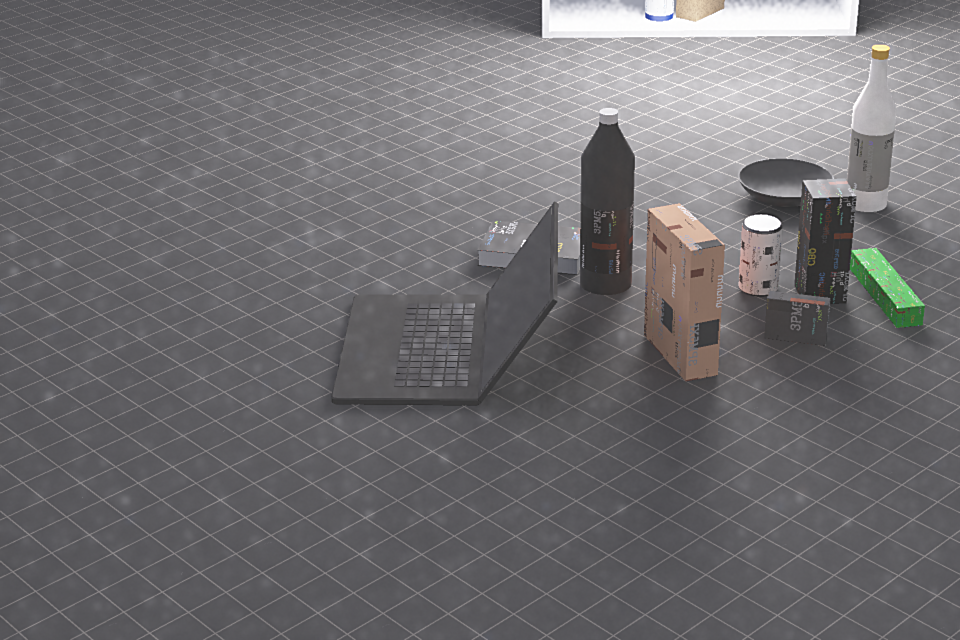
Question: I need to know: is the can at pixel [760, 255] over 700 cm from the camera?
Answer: no

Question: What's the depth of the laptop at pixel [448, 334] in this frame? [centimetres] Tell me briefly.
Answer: 277 cm from the camera.

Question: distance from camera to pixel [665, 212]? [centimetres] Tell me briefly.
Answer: Approximately 266 cm.

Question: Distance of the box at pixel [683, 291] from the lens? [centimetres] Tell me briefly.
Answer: Depth: 260 cm.

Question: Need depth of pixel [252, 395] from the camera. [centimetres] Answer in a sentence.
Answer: That's 264 cm.

